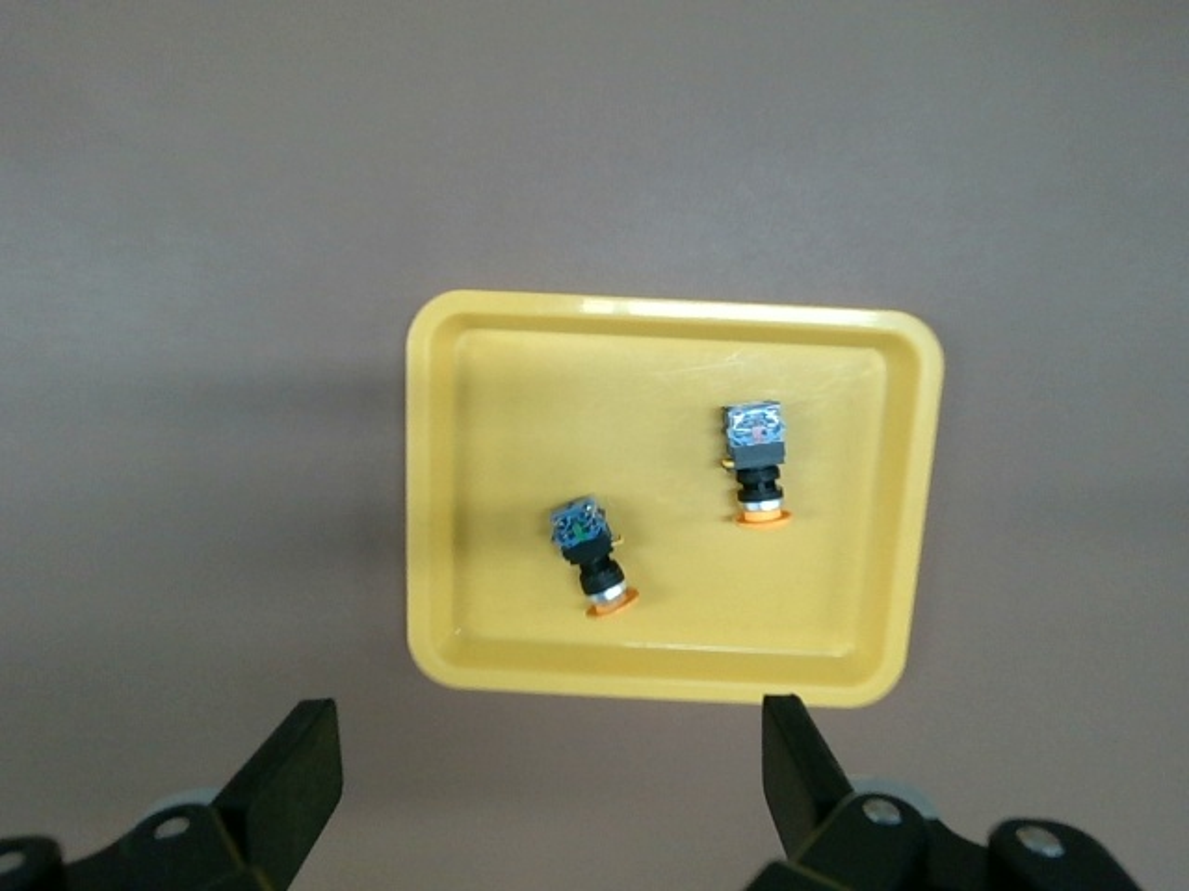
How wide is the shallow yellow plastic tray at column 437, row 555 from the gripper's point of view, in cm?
33.5 cm
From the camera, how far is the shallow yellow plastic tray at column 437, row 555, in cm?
48.4 cm
